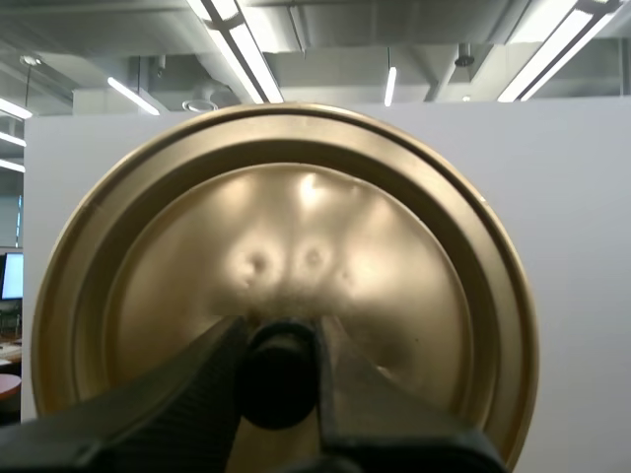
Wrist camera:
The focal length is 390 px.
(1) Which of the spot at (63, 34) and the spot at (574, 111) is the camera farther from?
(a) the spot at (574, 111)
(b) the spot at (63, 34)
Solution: (b) the spot at (63, 34)
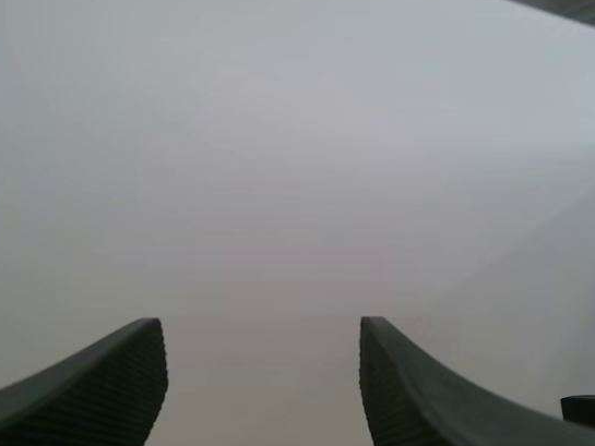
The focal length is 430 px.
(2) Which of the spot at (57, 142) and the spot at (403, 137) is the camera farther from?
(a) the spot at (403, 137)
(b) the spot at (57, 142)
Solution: (a) the spot at (403, 137)
